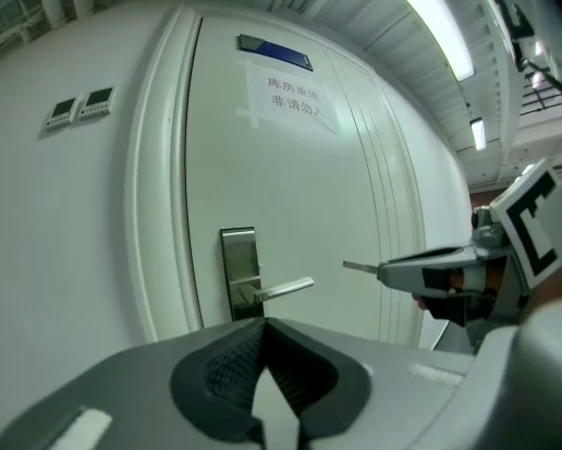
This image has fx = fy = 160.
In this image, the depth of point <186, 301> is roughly 0.247m.
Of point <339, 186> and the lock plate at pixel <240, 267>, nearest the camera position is the lock plate at pixel <240, 267>.
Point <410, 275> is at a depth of 0.128m.
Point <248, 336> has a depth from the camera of 0.078m.
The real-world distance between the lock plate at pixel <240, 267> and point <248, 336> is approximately 0.221m.
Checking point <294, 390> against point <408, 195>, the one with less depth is point <294, 390>.
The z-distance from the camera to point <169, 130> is 0.263m.
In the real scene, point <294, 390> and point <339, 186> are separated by 0.451m, point to point.
